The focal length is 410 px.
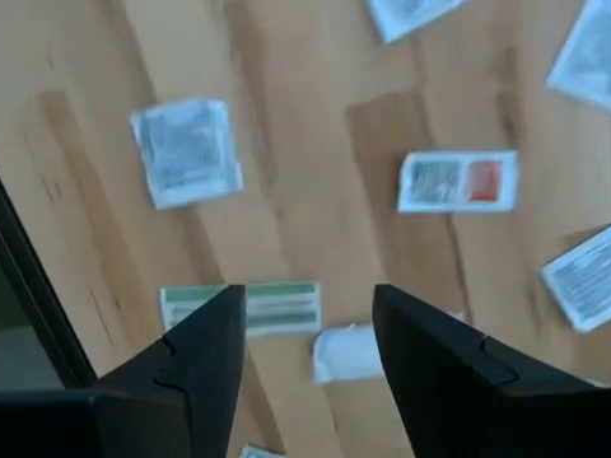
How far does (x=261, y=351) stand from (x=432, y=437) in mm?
184

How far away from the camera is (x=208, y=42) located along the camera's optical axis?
0.196m

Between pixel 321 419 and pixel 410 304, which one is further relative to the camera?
pixel 321 419

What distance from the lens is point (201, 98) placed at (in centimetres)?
20.3

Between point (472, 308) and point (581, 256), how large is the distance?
0.219ft

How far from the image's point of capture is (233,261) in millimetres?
231

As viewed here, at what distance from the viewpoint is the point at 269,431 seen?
10.54 inches

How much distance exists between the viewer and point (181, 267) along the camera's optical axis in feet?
0.752

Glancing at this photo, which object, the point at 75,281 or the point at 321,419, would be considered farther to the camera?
the point at 321,419

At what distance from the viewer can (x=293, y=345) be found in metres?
0.249

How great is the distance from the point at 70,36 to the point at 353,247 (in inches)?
7.09

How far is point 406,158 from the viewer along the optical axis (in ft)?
0.723

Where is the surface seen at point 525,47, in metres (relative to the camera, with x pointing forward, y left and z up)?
(0.209, -0.108, 0.090)

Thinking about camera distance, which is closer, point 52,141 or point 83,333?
point 52,141

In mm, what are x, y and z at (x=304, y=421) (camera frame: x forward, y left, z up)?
(267, 1, -126)

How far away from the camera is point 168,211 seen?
21.9cm

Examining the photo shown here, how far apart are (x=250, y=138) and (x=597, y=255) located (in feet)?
0.682

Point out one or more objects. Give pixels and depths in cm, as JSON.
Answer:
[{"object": "pale green strip", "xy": [284, 309], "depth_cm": 24.2}]
